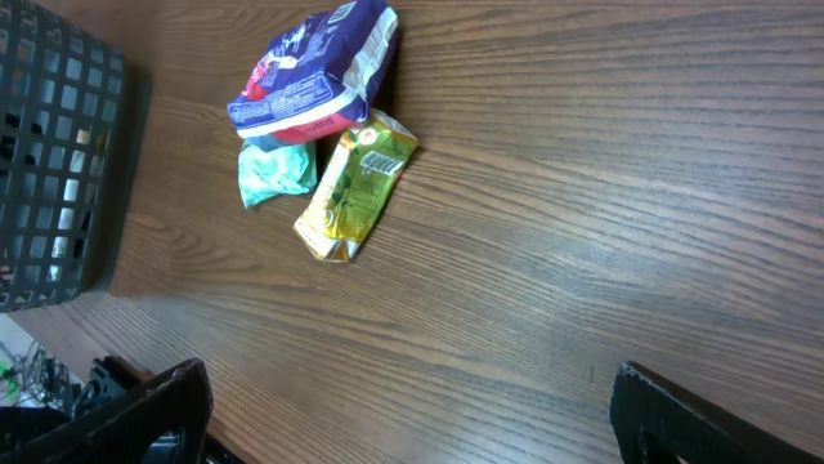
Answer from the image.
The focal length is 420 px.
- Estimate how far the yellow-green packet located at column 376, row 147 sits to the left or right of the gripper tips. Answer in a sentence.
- The left-right offset of the yellow-green packet with respect to the end effector is 28 millimetres to the left.
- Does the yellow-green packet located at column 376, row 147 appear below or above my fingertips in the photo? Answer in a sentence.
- In the photo, the yellow-green packet located at column 376, row 147 is above the fingertips.
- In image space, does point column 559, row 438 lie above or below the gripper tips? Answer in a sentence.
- Point column 559, row 438 appears below the gripper tips in the photo.
